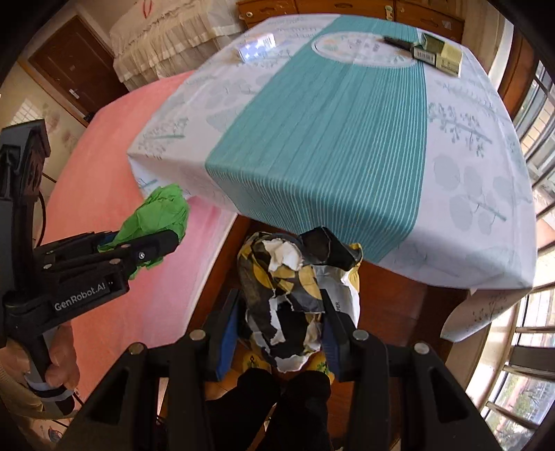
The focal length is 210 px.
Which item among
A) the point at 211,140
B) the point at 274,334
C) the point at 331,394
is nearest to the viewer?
the point at 274,334

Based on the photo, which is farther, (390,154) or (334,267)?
(390,154)

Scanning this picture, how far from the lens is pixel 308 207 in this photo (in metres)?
0.20

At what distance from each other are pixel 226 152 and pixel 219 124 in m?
0.06

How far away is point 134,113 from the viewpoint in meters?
0.66

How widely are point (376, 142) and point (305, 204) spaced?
0.10 metres

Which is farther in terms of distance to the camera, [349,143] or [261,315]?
[349,143]

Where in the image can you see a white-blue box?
(255,47)

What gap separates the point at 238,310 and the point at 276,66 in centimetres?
36.4

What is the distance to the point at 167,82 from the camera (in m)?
0.67

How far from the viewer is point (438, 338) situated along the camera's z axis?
23.77 inches

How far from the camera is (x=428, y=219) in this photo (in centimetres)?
14.9

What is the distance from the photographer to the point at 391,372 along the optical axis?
6.4 cm

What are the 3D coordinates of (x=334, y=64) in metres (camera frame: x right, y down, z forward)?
(0.088, -0.276, 0.240)

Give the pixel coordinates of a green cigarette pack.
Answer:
[439,52]

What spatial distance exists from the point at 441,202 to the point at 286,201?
0.507ft

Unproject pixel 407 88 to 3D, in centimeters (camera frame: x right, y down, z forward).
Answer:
(17.8, -20.6, 19.5)

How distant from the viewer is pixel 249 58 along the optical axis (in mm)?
298

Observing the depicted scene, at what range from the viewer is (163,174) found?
0.32m
